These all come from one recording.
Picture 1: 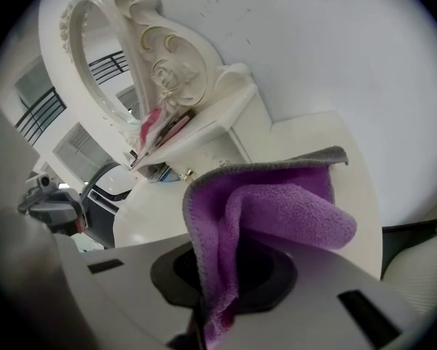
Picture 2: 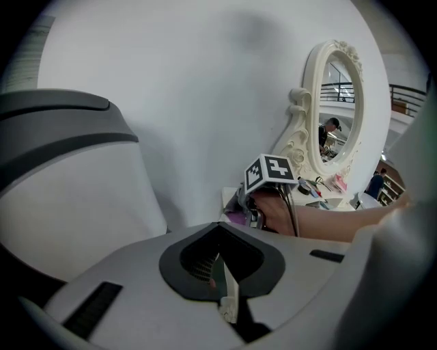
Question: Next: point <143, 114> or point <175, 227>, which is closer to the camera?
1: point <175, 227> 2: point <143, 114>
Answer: 2

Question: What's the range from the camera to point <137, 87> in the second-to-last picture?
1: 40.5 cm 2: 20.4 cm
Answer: 2

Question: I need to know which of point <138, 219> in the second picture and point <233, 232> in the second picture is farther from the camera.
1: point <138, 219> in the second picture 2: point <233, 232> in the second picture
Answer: 1

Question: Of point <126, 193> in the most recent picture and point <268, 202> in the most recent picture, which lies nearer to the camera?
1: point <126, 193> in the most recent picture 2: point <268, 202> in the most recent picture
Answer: 1

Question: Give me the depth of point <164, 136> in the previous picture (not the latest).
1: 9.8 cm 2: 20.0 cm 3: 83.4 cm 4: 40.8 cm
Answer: 2

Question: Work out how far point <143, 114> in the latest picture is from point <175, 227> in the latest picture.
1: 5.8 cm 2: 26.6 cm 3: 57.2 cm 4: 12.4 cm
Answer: 3

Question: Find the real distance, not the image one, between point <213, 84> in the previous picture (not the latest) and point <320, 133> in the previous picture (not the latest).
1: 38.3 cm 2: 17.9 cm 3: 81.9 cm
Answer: 2

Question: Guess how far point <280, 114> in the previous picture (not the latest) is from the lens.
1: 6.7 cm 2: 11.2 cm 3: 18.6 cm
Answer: 3

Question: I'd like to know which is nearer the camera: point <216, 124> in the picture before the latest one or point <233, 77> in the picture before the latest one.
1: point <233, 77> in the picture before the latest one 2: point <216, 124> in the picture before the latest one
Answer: 2

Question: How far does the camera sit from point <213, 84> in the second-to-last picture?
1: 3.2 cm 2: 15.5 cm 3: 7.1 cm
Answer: 2

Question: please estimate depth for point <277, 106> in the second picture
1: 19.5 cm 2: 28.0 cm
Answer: 2

